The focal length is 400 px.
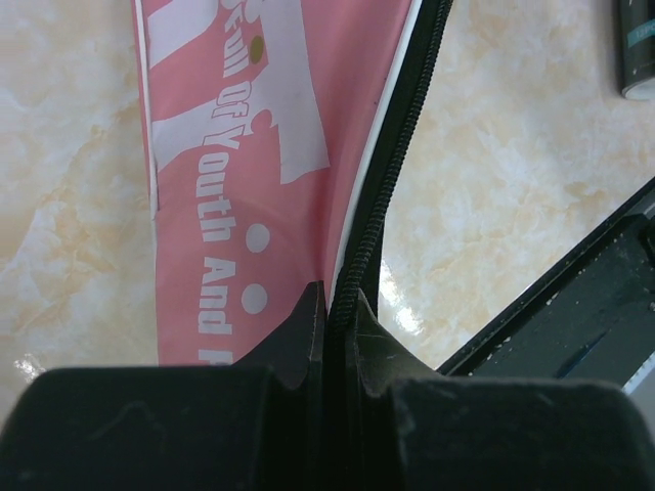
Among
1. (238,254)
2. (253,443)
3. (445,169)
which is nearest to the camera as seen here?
(253,443)

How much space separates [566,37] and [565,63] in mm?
26

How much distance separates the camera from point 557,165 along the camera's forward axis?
361mm

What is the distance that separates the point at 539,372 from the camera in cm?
34.2

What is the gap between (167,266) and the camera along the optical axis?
0.759 feet

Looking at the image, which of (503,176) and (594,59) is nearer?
(503,176)

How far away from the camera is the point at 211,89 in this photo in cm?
21.6

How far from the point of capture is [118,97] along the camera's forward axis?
0.807 feet

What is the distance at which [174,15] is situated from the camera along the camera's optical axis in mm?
242

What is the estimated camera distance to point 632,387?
373mm

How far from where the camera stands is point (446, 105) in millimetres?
324

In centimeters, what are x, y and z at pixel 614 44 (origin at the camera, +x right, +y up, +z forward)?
(27.8, 19.9, 39.1)

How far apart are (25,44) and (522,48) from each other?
0.37 m

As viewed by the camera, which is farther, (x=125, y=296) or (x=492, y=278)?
(x=492, y=278)

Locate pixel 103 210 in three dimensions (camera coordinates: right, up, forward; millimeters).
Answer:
(-139, 22, 241)

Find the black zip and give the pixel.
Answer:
(394,174)

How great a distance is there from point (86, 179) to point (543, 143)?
362 millimetres

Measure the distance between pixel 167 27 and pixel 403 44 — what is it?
19.6 cm
